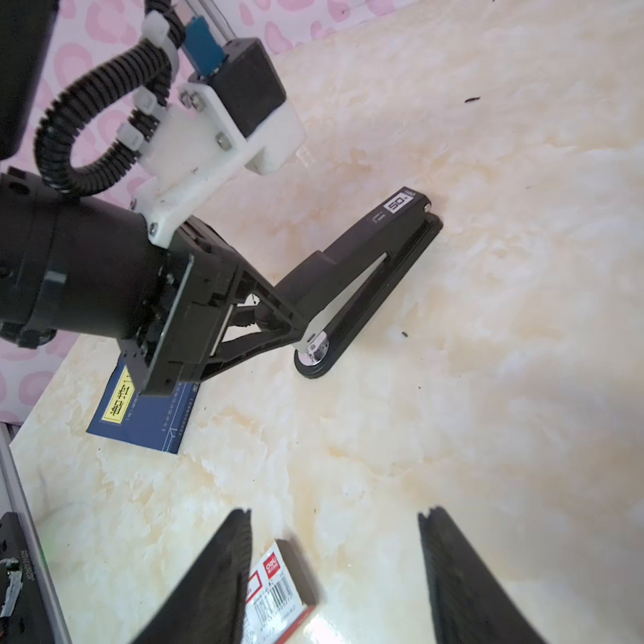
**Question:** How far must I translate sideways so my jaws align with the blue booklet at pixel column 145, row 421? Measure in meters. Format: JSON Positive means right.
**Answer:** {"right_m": -0.179}

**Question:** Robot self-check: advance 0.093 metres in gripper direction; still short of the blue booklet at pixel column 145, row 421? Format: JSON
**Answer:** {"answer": true}

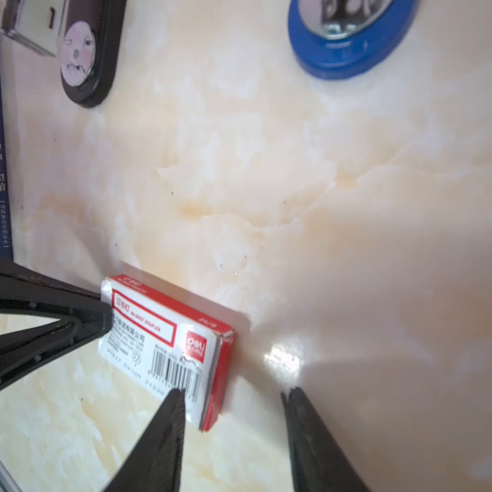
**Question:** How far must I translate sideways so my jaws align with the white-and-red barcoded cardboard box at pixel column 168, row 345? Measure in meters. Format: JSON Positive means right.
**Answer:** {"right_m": -0.026}

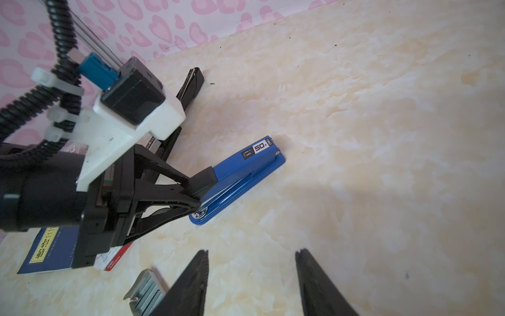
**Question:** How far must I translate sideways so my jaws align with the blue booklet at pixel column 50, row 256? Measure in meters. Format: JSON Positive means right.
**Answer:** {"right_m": -0.354}

